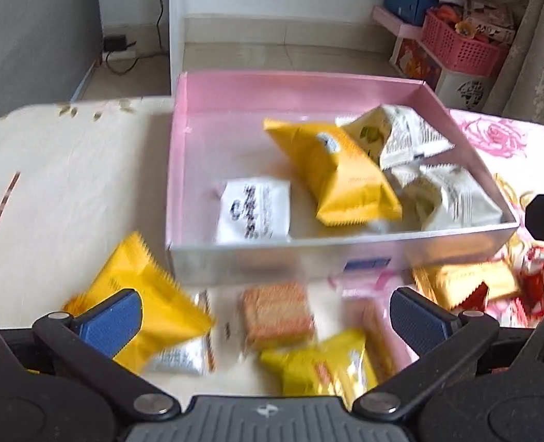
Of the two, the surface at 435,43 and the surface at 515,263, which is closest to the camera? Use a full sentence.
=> Comparing the surface at 435,43 and the surface at 515,263, the smaller distance from the camera belongs to the surface at 515,263.
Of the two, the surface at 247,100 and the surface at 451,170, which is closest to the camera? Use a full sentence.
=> Comparing the surface at 247,100 and the surface at 451,170, the smaller distance from the camera belongs to the surface at 451,170.
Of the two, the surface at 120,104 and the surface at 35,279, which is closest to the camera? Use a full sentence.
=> Comparing the surface at 120,104 and the surface at 35,279, the smaller distance from the camera belongs to the surface at 35,279.
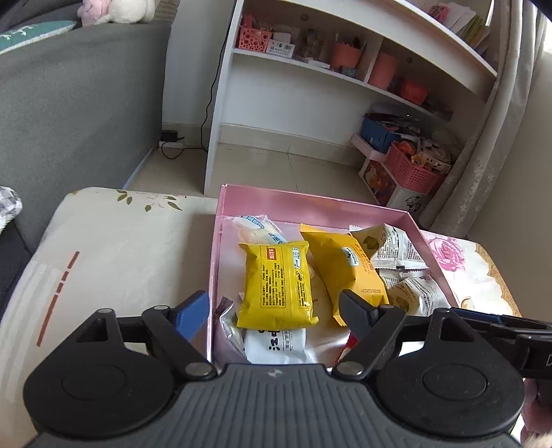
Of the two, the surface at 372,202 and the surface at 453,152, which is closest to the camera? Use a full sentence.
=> Comparing the surface at 372,202 and the surface at 453,152, the smaller distance from the camera belongs to the surface at 453,152.
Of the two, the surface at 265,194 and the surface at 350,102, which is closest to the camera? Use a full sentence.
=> Comparing the surface at 265,194 and the surface at 350,102, the smaller distance from the camera belongs to the surface at 265,194.
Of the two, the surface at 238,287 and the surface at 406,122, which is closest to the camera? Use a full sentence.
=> Comparing the surface at 238,287 and the surface at 406,122, the smaller distance from the camera belongs to the surface at 238,287.
